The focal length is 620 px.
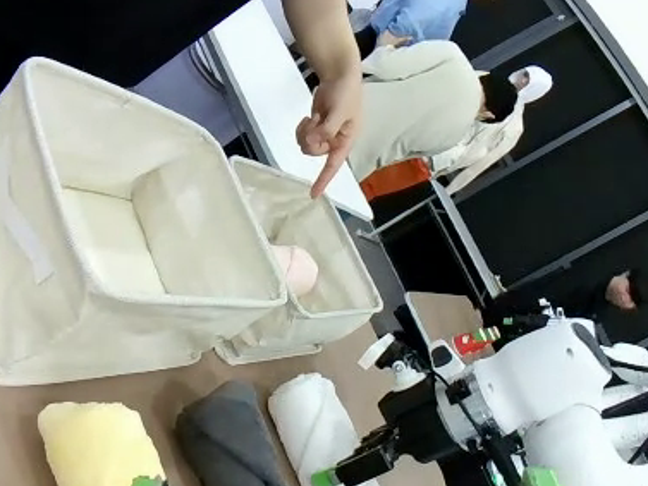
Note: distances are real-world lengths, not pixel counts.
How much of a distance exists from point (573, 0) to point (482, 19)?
736 mm

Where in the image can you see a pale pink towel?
(291, 270)

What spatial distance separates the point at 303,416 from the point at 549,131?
13.617 feet

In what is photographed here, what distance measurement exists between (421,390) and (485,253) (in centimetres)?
405.1

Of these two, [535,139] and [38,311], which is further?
[535,139]

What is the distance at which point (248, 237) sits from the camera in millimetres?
640

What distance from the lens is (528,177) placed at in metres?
4.396

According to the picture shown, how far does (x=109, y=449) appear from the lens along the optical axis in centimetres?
39.3

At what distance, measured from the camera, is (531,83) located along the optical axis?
2.982 m

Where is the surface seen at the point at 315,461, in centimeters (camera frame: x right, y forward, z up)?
(-1.0, 66.6, -24.2)

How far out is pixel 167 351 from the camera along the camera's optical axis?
1.849ft

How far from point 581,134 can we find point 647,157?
502 millimetres

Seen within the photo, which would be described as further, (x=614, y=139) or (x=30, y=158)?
(x=614, y=139)

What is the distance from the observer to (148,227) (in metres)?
0.673

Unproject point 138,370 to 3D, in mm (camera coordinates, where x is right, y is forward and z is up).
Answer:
(-172, 551, -115)

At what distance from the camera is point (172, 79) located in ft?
8.871

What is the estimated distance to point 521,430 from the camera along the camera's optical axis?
23.48 inches

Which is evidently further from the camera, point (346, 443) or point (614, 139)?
point (614, 139)
